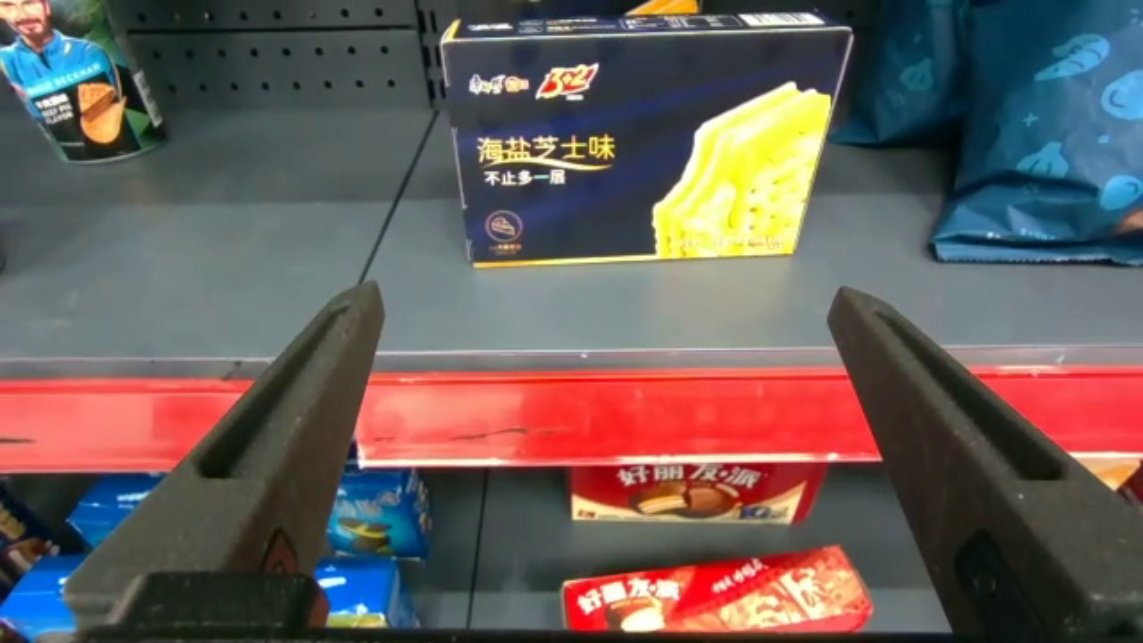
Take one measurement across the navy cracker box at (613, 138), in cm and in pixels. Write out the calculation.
True size ≈ 17.1 cm
Opposite edges: (453, 144), (825, 132)
Size in pixels = √((825 - 453)² + (144 - 132)²) = 372 px
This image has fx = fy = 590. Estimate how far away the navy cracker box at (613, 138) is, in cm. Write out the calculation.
Distance = focal length · true size / size in pixels = 590 · 17.1 / 372 = 27.1 cm
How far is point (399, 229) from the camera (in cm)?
32.0
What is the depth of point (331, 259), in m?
0.299
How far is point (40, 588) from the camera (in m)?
0.461
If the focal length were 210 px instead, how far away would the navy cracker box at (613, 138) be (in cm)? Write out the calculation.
Distance = focal length · true size / size in pixels = 210 · 17.1 / 372 = 9.7 cm
